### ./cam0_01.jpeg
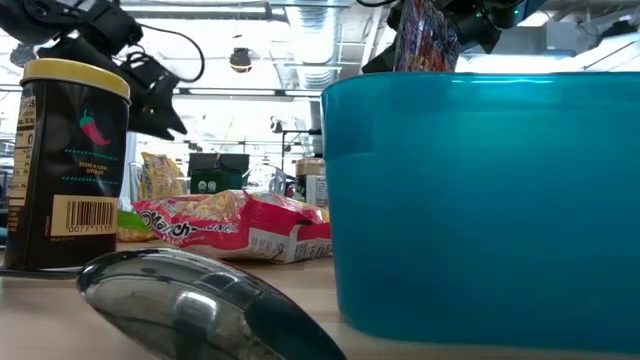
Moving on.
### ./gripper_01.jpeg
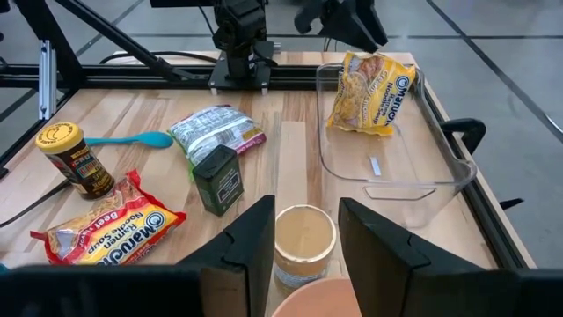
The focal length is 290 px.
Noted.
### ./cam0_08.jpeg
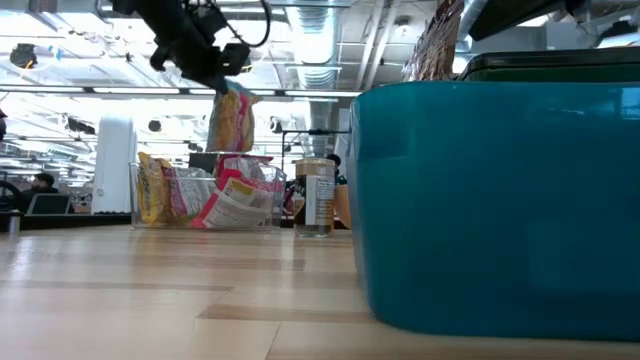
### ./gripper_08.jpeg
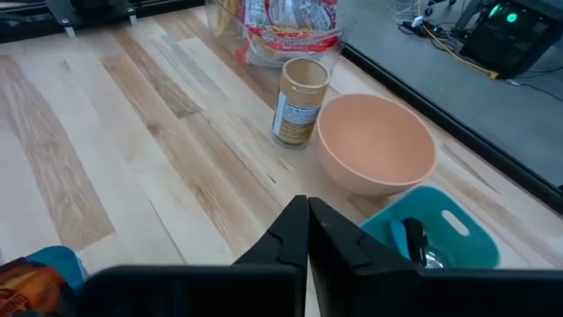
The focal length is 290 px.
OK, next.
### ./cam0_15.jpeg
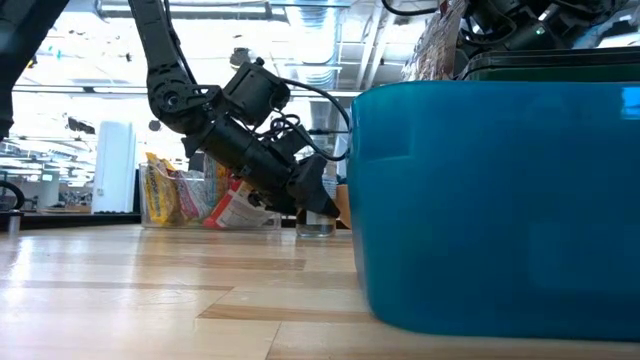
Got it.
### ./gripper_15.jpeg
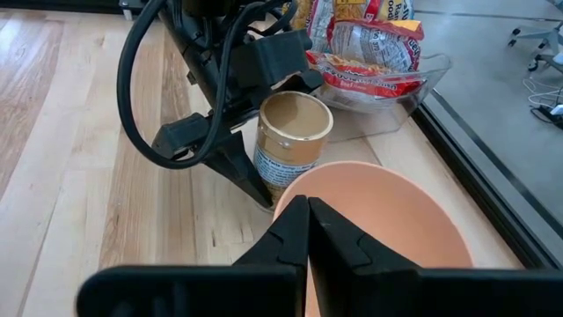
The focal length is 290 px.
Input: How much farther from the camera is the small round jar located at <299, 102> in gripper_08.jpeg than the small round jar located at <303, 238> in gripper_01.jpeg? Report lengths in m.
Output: 0.087 metres
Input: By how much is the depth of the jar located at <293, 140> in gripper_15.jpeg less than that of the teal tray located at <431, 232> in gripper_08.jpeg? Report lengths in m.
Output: 0.134 metres
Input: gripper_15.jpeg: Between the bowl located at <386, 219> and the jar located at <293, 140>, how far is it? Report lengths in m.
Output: 0.124 metres
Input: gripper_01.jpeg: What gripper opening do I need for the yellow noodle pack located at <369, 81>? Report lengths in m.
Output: 0.104 metres
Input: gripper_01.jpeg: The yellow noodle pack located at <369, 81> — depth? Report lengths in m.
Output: 0.454 metres
